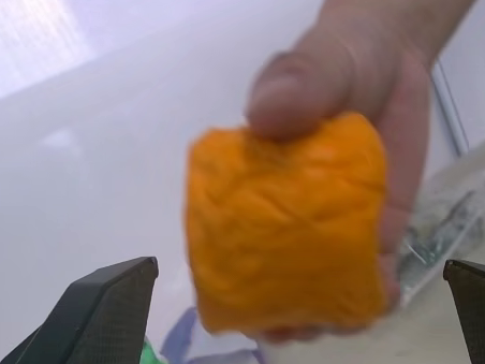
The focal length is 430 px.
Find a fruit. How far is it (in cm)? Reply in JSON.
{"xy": [287, 222], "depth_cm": 10.0}
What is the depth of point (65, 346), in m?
0.06
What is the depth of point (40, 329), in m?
0.07
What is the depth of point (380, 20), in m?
0.16
